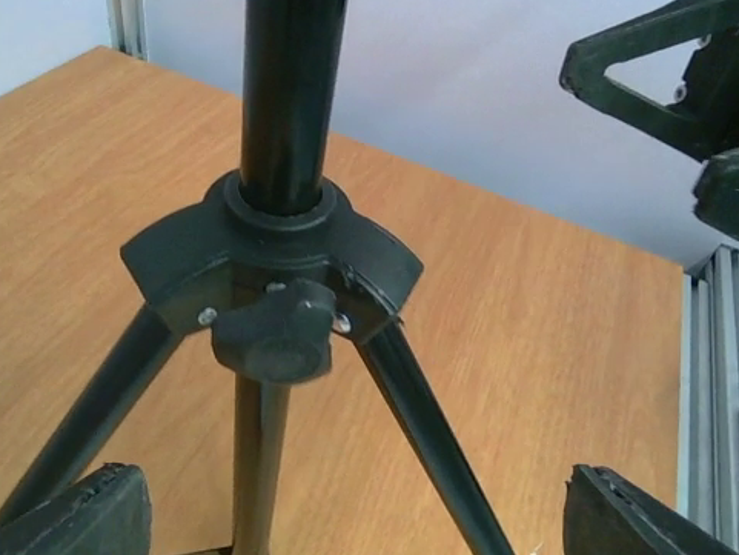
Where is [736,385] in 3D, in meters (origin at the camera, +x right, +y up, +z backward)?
(0.306, -0.090, -0.504)

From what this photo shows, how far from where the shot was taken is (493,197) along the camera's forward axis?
2.073ft

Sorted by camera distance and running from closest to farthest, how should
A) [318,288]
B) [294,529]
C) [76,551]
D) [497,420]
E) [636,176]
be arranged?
1. [76,551]
2. [318,288]
3. [294,529]
4. [497,420]
5. [636,176]

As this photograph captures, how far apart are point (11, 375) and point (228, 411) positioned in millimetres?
145

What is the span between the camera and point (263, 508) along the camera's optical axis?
250 millimetres

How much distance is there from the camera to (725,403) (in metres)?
0.49

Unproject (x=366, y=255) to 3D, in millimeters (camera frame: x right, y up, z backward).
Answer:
(-1, 5, -141)

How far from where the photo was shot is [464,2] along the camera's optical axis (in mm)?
584

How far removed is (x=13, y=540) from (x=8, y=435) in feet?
1.15

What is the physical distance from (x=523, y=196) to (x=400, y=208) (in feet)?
0.57

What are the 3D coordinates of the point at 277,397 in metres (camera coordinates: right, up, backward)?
(-0.031, -0.040, -0.199)

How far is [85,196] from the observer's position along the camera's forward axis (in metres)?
0.52

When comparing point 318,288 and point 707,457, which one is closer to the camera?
point 318,288

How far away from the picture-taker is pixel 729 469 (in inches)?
17.35

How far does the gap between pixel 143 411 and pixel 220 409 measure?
1.95 inches

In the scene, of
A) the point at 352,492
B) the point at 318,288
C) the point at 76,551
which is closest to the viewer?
the point at 76,551

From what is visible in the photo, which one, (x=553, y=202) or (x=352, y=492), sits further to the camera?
(x=553, y=202)

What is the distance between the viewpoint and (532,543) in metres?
0.38

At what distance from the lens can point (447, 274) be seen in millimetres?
535

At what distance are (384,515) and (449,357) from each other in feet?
0.46

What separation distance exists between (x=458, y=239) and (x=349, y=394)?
212mm

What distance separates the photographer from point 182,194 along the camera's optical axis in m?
0.55

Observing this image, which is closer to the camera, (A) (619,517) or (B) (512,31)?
(A) (619,517)
